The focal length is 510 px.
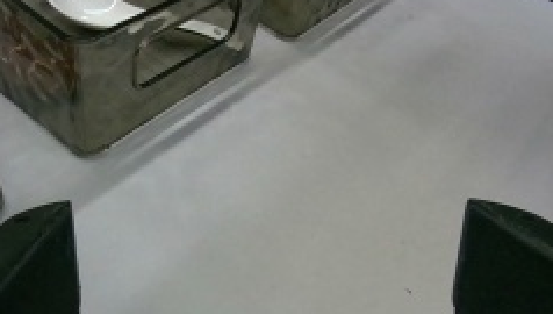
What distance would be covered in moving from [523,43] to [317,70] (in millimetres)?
213

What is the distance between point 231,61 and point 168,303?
0.568ft

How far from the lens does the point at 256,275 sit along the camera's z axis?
0.244 metres

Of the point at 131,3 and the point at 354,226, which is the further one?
the point at 131,3

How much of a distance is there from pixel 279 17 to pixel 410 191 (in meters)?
0.160

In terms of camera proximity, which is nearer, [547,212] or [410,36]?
[547,212]

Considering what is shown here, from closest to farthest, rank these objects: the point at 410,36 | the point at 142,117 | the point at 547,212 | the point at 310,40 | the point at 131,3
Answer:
the point at 142,117 → the point at 547,212 → the point at 131,3 → the point at 310,40 → the point at 410,36

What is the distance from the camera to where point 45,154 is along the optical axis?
26.1 cm

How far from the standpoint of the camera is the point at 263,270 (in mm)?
247

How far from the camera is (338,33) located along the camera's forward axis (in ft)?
1.337

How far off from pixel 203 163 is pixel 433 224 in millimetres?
136

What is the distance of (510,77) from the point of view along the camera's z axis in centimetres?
42.2

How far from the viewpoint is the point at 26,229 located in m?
0.081

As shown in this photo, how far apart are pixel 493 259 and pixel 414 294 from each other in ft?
0.613

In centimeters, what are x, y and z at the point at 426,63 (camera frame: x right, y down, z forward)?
(11.4, -7.1, 40.8)

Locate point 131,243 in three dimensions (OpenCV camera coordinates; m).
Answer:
(-0.071, 0.042, 0.238)

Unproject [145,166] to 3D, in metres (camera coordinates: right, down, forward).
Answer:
(-0.072, 0.005, 0.272)

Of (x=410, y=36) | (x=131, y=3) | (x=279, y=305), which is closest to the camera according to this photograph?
(x=279, y=305)

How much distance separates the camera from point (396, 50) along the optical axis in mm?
412

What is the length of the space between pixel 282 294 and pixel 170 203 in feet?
0.243

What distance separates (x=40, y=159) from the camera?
258mm

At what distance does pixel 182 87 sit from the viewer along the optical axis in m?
0.302

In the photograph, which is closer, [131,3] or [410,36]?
[131,3]
